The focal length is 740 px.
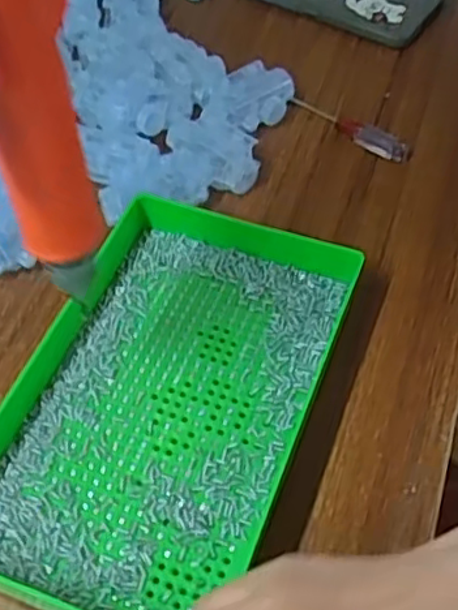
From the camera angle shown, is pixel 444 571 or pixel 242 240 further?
pixel 242 240

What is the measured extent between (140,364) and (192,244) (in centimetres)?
9.2

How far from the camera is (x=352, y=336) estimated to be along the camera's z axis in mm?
445

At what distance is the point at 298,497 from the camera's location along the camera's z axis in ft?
1.26

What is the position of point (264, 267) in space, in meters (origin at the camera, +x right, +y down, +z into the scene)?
(0.021, -0.022, 0.459)

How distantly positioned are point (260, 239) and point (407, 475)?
16.1 centimetres

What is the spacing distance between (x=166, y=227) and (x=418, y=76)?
25.6cm

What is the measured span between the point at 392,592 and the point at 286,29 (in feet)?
1.70

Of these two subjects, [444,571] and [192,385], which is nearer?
[444,571]

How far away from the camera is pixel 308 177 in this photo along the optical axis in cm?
51.6

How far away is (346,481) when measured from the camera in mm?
390

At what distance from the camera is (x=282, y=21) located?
64.2 cm

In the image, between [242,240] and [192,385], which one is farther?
[242,240]

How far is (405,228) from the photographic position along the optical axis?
0.50 meters

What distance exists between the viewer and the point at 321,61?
0.63 meters

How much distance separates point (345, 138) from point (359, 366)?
0.19 metres

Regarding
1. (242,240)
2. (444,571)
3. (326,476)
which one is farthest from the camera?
(242,240)

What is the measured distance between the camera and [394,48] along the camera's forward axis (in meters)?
0.61

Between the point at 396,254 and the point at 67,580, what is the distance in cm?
28.4

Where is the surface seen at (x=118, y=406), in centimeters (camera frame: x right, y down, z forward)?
(-6.1, 5.6, 40.3)

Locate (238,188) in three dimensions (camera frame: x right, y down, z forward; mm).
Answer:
(6, -78, 507)

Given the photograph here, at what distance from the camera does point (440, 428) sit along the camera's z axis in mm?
407

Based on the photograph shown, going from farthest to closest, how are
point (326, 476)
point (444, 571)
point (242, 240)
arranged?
point (242, 240), point (326, 476), point (444, 571)
